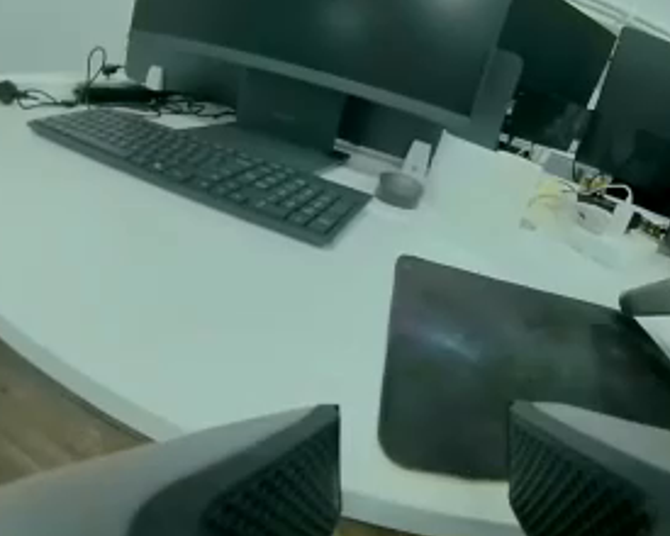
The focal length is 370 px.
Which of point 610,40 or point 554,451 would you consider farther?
point 610,40

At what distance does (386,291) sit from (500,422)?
12.8cm

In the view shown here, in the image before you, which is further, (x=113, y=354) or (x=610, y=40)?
(x=610, y=40)

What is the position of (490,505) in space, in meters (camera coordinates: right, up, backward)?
(0.060, -0.103, -0.134)

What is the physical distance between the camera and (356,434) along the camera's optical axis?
0.162 meters

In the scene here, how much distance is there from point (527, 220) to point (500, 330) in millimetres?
365

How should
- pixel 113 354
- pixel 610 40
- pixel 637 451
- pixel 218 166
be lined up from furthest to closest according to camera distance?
pixel 610 40 → pixel 218 166 → pixel 113 354 → pixel 637 451

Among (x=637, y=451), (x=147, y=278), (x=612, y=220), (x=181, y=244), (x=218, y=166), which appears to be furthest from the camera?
(x=612, y=220)

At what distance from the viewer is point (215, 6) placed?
44.0 cm

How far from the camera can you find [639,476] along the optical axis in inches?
2.15

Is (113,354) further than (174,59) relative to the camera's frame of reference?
No

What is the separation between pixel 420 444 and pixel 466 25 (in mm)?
424

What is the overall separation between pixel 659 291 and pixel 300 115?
50.9 centimetres

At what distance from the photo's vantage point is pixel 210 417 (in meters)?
0.158

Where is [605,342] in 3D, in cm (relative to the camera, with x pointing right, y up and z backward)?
(21.7, -6.8, -24.8)

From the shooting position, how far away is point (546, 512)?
8.6 centimetres

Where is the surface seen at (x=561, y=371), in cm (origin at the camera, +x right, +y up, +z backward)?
(14.7, -7.4, -21.2)

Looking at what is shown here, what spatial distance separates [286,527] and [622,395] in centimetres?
22.8

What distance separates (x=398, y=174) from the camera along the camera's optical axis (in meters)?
0.463

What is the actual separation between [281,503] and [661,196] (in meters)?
0.980

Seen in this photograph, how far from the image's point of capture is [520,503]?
0.099m

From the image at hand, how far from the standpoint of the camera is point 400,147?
62.7 centimetres

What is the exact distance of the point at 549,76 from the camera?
70.4 centimetres
